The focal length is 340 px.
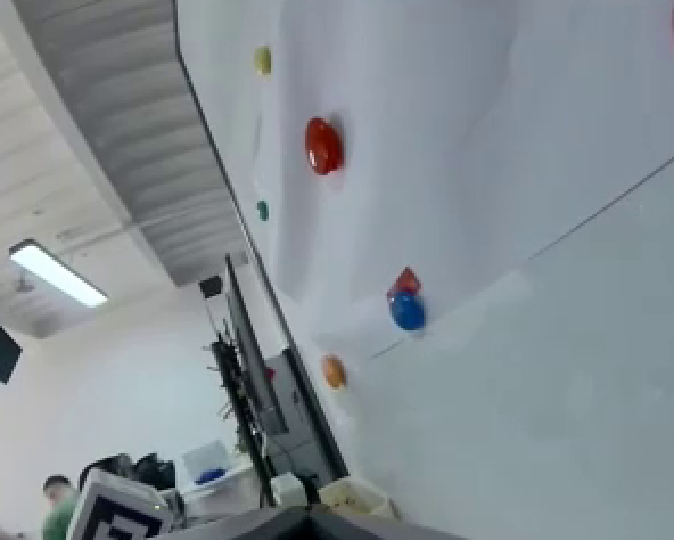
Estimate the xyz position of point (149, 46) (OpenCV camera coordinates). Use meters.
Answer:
(-1.056, -1.344, 1.725)

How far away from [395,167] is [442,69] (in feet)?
0.175

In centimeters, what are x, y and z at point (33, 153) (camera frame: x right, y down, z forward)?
(-202.6, -87.7, 184.6)

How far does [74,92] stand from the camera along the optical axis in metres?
1.677

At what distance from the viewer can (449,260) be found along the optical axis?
153 mm

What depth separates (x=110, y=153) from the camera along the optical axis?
2.209 meters

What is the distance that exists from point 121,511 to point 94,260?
3717 mm

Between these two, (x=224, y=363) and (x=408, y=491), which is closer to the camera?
(x=408, y=491)

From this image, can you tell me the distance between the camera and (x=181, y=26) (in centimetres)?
57.0

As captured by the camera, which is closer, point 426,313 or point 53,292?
point 426,313

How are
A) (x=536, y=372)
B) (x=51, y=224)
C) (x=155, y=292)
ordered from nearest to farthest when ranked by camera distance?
1. (x=536, y=372)
2. (x=51, y=224)
3. (x=155, y=292)

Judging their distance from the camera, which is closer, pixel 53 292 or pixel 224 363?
pixel 224 363

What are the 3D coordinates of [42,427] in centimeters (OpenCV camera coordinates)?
(-349.7, 173.1, 296.1)

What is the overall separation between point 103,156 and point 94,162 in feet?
0.515

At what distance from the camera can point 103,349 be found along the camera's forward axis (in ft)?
11.682

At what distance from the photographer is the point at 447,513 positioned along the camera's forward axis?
0.205 metres

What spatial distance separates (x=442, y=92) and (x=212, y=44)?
0.417 meters

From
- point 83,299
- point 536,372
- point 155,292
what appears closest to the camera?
point 536,372

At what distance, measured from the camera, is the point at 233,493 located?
2.502m

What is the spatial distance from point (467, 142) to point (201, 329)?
4.206m

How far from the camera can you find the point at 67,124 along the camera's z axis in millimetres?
1703

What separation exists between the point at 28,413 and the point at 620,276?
504.9 centimetres

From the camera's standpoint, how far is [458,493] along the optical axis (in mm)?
187
